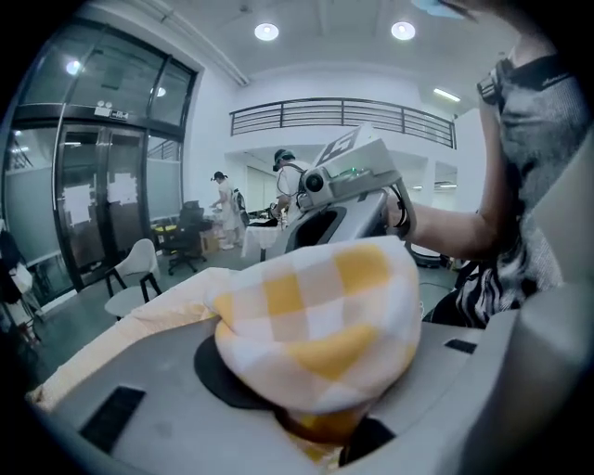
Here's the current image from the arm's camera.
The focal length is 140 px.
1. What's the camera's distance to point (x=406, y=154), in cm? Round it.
around 257 centimeters
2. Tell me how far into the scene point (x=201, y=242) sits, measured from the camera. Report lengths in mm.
around 2312 millimeters
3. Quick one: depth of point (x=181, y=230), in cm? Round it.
around 180 centimeters
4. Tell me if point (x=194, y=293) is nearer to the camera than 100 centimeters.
yes
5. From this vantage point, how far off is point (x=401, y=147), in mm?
around 2524 millimeters
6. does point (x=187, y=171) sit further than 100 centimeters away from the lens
yes
